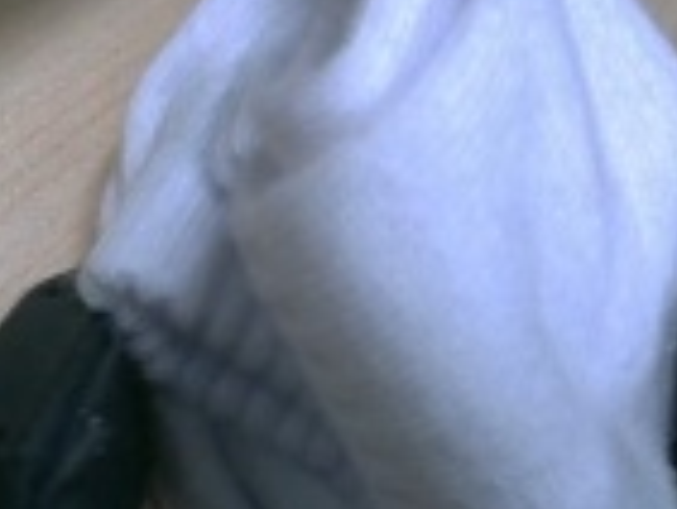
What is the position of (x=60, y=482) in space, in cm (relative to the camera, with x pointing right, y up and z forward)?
(-1.8, -1.5, 6.8)

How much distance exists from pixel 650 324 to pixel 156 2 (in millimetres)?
73

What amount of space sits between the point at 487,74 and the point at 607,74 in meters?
0.019

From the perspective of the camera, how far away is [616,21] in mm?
99

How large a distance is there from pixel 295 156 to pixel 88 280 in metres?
0.025

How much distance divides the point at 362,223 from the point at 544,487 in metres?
0.023

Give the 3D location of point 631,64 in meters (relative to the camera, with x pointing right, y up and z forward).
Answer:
(0.027, 0.018, 0.098)

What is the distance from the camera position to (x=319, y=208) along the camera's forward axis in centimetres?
7.4

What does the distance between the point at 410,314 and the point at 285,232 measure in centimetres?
1.1

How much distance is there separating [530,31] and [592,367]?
0.028 meters

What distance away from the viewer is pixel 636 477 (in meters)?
0.083

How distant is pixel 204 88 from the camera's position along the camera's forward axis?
0.095 metres

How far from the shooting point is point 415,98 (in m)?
0.078

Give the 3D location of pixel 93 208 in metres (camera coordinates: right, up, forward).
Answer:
(-0.027, 0.005, 0.115)

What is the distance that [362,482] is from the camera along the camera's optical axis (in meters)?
0.082

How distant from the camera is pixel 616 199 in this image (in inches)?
3.64

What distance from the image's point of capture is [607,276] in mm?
89

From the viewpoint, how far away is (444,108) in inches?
3.10
